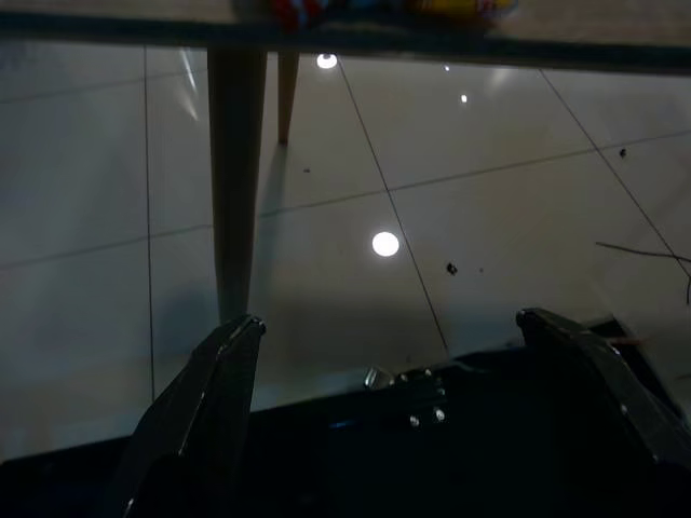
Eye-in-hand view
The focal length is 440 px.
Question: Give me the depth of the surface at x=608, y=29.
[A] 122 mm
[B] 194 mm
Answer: B

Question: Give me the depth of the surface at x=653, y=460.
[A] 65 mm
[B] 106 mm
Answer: A

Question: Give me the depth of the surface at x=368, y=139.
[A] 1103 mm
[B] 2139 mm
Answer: A

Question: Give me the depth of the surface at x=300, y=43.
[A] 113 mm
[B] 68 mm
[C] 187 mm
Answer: C

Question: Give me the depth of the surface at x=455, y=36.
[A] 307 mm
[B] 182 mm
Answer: B

